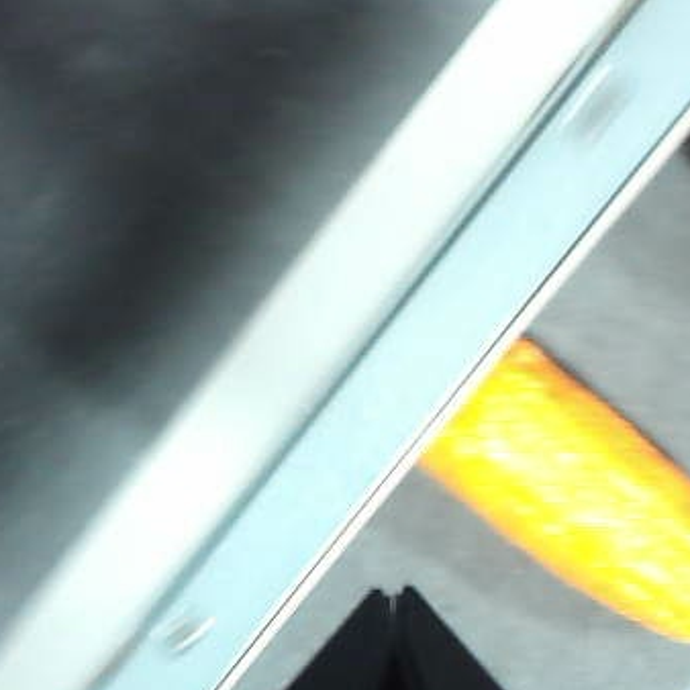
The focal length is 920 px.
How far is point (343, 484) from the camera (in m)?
0.179
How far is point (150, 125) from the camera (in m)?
0.247
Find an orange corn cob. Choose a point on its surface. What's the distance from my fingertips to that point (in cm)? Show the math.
Where the fingertips would meet: at (402, 612), depth ≈ 12.3 cm
Orange corn cob: at (546, 460), depth ≈ 23.7 cm
Forward = object depth - fingertip depth = 23.7 - 12.3 = 11.4 cm
Right of the fingertips ≈ 3.8 cm
Down from the fingertips ≈ -1.1 cm
Straight-line distance = sqrt(forward^2 + right^2 + down^2) = sqrt(11.4^2 + 3.8^2 + (-1.1)^2) = 12.1 cm
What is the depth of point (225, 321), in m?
0.259
